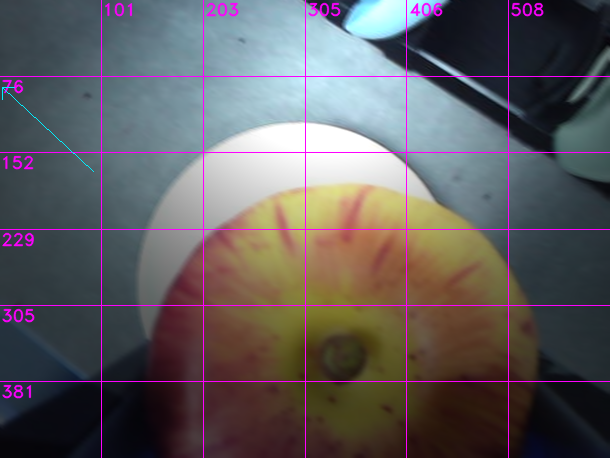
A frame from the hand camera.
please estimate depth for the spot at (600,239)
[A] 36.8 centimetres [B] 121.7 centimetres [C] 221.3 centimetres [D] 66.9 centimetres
[A] 36.8 centimetres
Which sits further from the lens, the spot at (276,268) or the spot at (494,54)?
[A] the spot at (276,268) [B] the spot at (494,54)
[B] the spot at (494,54)
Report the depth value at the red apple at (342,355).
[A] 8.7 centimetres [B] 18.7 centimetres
[A] 8.7 centimetres
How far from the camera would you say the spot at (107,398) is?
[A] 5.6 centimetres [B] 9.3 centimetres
[B] 9.3 centimetres
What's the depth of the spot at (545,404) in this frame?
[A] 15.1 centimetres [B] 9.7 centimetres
[B] 9.7 centimetres
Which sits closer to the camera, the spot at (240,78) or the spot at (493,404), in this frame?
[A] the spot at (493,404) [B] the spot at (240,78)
[A] the spot at (493,404)
